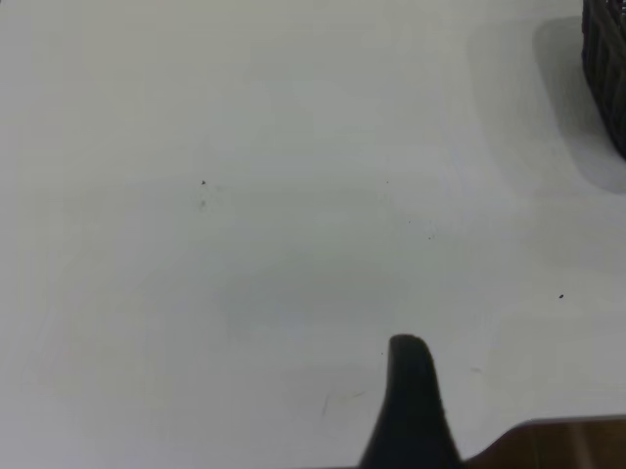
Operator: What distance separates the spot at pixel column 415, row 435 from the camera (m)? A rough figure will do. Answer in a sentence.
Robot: The estimated depth of the spot at pixel column 415, row 435 from the camera is 0.09 metres.
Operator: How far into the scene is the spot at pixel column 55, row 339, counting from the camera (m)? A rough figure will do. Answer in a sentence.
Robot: The distance between the camera and the spot at pixel column 55, row 339 comes out to 0.45 metres.
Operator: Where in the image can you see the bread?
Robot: This photo doesn't show any bread.
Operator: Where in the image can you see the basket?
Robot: column 607, row 69
